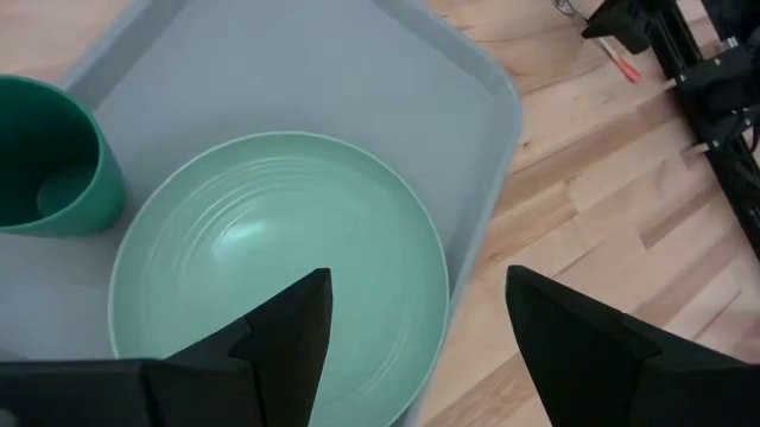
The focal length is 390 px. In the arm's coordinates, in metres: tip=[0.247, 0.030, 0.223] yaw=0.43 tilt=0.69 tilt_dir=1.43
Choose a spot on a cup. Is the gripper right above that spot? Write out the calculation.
Cup: pixel (48, 160)
Where the gripper would land: (283, 296)
Error right in the image ≈ -0.165 m
Error up in the image ≈ 0.089 m
Image right, in the arm's axes = (cos(yaw), sin(yaw)) = (cos(0.43), sin(0.43)) = (0.909, 0.417)
Image up, in the arm's axes = (-sin(yaw), cos(yaw)) = (-0.417, 0.909)
Move = error right × image right + error up × image up = -0.165 × (0.909, 0.417) + 0.089 × (-0.417, 0.909) = (-0.187, 0.012) m
Target = tip + move = (0.247, 0.030) + (-0.187, 0.012) = (0.060, 0.042) m
Distance to move = √((-0.187)² + 0.012²) = 0.187 m
Lined up (within 0.02 m)? 0.187 ≥ 0.02, so no
